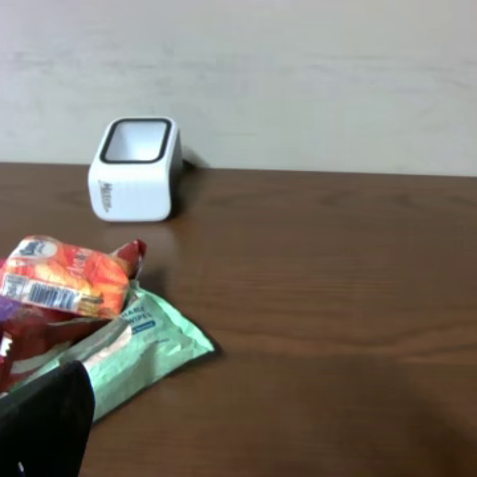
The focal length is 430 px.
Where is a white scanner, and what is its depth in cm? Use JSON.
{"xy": [137, 164], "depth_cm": 45.4}
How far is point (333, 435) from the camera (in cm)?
26.1
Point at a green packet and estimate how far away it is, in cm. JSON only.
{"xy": [149, 342], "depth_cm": 27.5}
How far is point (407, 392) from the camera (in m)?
0.287
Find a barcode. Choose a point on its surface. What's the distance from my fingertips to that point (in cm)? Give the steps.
Where the fingertips would meet: at (295, 394), depth ≈ 9.5 cm
Barcode: at (54, 297), depth ≈ 25.9 cm
Forward = object depth − fingertip depth = 25.9 − 9.5 = 16.4 cm
Right of the fingertips ≈ -14.6 cm
Down from the fingertips ≈ 0.2 cm
Straight-line distance = √(forward² + right² + down²) = √(16.4² + (-14.6)² + 0.2²) = 22.0 cm
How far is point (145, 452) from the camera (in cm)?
25.0
